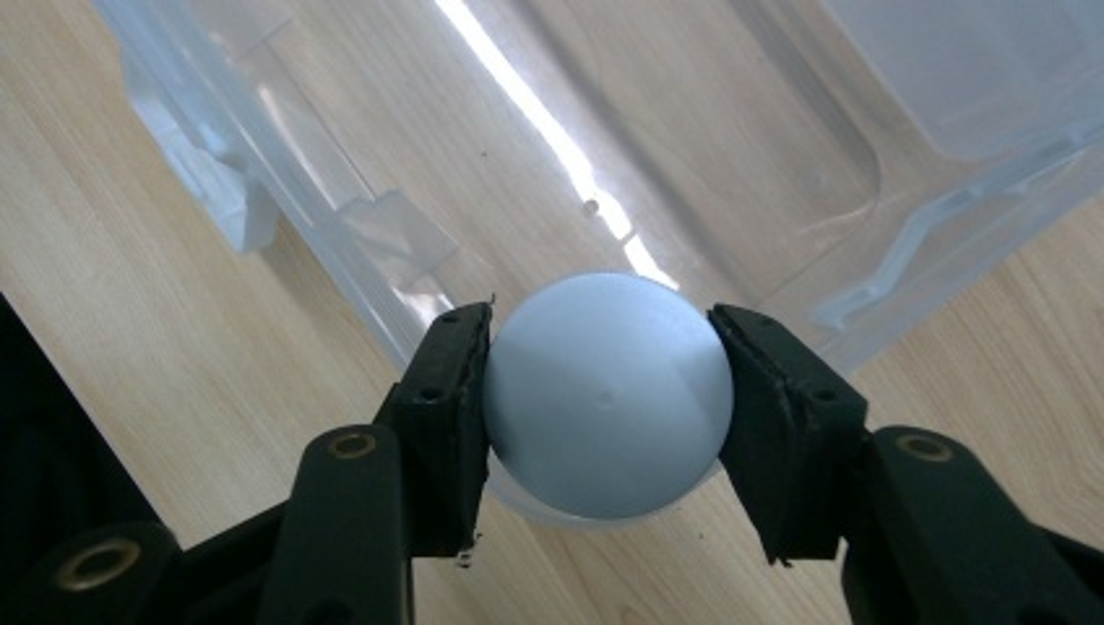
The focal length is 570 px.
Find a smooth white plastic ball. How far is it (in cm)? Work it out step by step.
Position in the image: (605, 391)
Endpoints: (485, 395), (732, 395)
Size in the image = 732 − 485 = 247 px
Real size ≈ 3.7 cm
Depth = focal length × real size / size in the image = 570 × 3.7 / 247 = 8.5 cm
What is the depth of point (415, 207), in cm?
23.2
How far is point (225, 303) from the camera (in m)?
0.23
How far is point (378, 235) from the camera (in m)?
0.23
